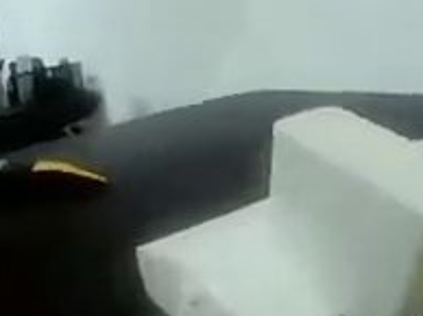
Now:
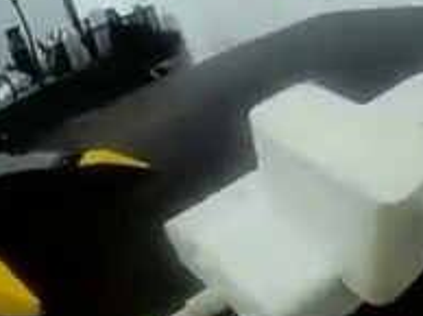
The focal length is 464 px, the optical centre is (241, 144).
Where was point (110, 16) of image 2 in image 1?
[36, 65]
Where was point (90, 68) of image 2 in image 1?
[6, 115]
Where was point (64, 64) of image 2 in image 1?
out of view
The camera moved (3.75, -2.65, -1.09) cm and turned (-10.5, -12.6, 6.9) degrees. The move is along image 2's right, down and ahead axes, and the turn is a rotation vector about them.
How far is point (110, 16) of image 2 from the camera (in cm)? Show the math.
Same point in image 1: (36, 65)
Lens distortion: too large to triangulate
Depth by eye: about 132.1 cm
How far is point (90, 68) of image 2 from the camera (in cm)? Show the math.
Same point in image 1: (6, 115)
Lens distortion: too large to triangulate
Depth by eye: about 127.1 cm
